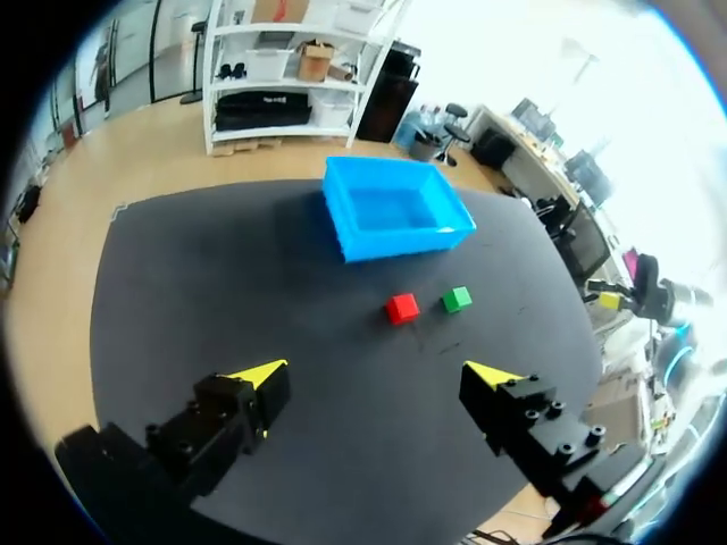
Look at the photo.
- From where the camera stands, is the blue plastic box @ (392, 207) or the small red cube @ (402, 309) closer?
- The small red cube is nearer the lens.
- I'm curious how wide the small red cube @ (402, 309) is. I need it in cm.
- Roughly 3.8cm.
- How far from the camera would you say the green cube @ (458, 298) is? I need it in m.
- 0.345m from the camera.
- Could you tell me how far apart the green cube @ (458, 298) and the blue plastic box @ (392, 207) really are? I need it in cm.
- About 20.5cm apart.
